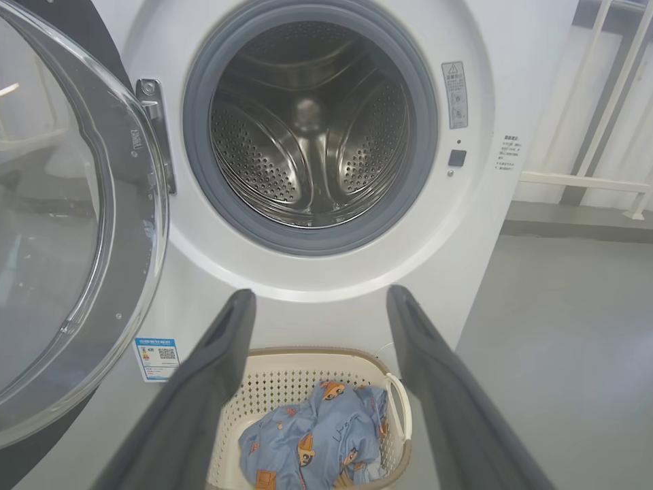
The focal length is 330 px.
**Question:** Of the spot at pixel column 634, row 143 and the spot at pixel column 239, row 220, which is a longer way from the camera?
**Answer:** the spot at pixel column 634, row 143

**Question:** For the log: distance between the spot at pixel column 239, row 220 and the basket located at column 276, row 388?
**Answer:** about 294mm

**Question:** what depth is the basket located at column 276, row 388 at
**Answer:** about 570mm

**Question:** am i right that the spot at pixel column 7, row 403 is further from camera than the spot at pixel column 448, row 202
**Answer:** no

**Question:** Compare the depth of the spot at pixel column 500, row 379 and the spot at pixel column 158, row 107. Which is farther?
**Answer:** the spot at pixel column 500, row 379

**Question:** What depth would a depth sensor at the camera report for the spot at pixel column 446, row 307?
**Answer:** about 564mm

**Question:** Distance, the spot at pixel column 446, row 307 to the spot at pixel column 634, row 143?
**Answer:** about 1386mm

**Question:** Give me the direct distance from the spot at pixel column 158, row 107 to the spot at pixel column 448, row 202.
**Answer:** about 395mm

